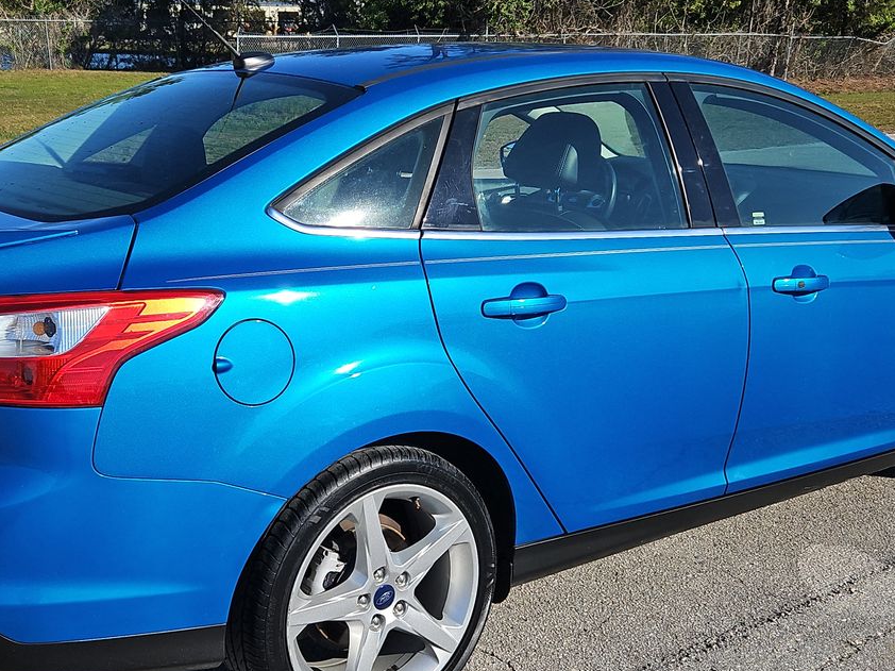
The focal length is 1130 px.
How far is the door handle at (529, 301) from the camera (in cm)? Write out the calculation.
Opposite edges: (482, 313), (564, 296)
Real size ~ 17.8 cm
Apparent size = sqrt((564 - 482)**2 + (313 - 296)**2) = 84 px
Distance = focal length * real size / apparent size = 1130 * 17.8 / 84 = 239.5 cm
